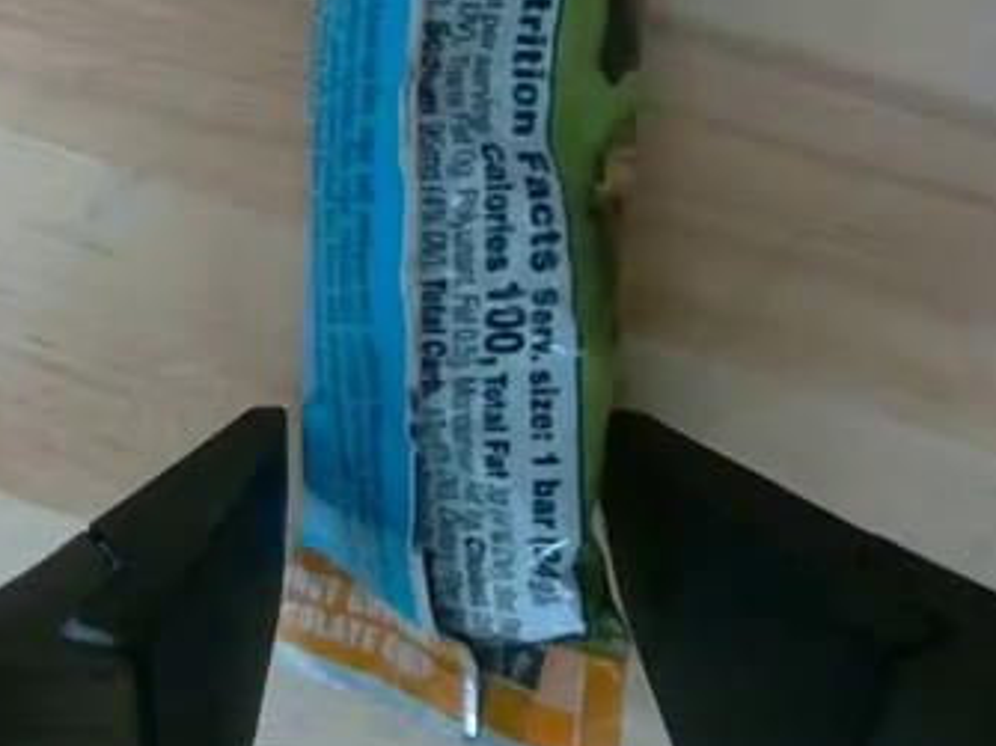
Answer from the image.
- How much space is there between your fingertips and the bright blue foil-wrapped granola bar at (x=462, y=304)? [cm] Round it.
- The distance separating the bright blue foil-wrapped granola bar at (x=462, y=304) from the fingertips is 3 centimeters.
